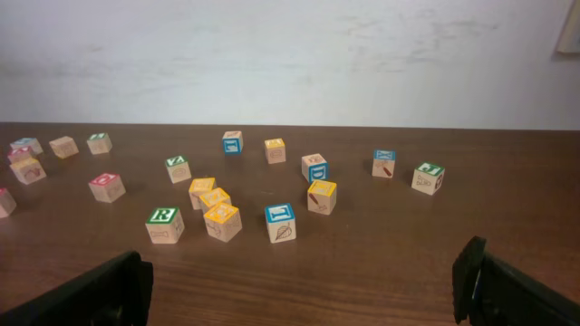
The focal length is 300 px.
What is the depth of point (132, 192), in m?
0.45
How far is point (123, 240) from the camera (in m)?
0.36
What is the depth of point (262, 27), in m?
0.56
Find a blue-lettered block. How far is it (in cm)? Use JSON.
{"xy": [314, 164], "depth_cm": 43.3}
